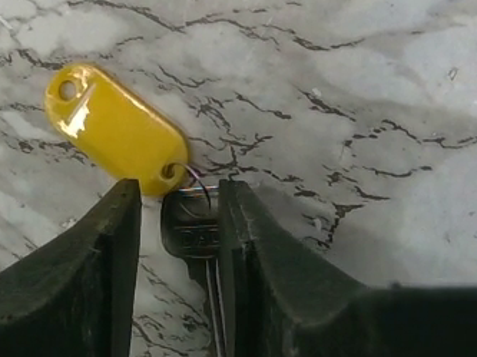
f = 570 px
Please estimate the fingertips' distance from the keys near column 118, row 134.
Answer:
Around 0.025 m
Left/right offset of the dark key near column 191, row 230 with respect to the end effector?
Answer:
Right 0.003 m
